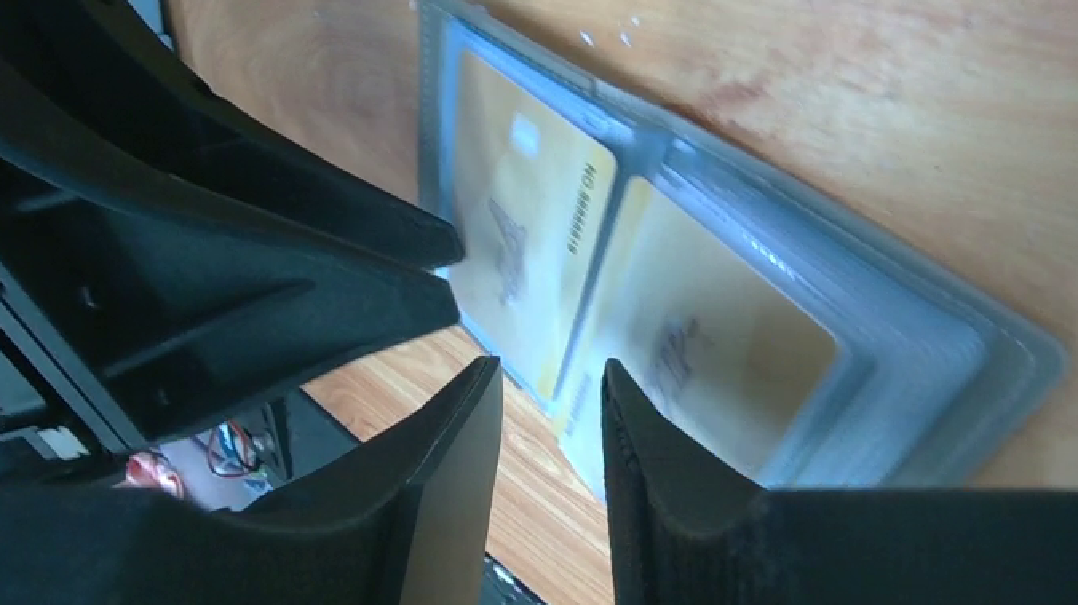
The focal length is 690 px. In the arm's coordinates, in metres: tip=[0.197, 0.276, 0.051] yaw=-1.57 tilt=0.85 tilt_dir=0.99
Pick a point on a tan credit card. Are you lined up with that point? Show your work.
Tan credit card: at (535, 171)
Spot straight below the gripper: (610, 338)
Gap right in the image ~ -0.025 m
Gap up in the image ~ 0.035 m
Image right, in the arm's axes = (cos(yaw), sin(yaw)) = (cos(-1.57), sin(-1.57)) = (0.001, -1.000)
Image up, in the arm's axes = (-sin(yaw), cos(yaw)) = (1.000, 0.001)
Move = gap right * image right + gap up * image up = -0.025 * (0.001, -1.000) + 0.035 * (1.000, 0.001) = (0.035, 0.025) m
Target = tip + move = (0.197, 0.276) + (0.035, 0.025) = (0.232, 0.301) m
Distance to move = sqrt(0.035**2 + 0.025**2) = 0.043 m
Lined up (within 0.02 m)? 0.043 >= 0.02, so no
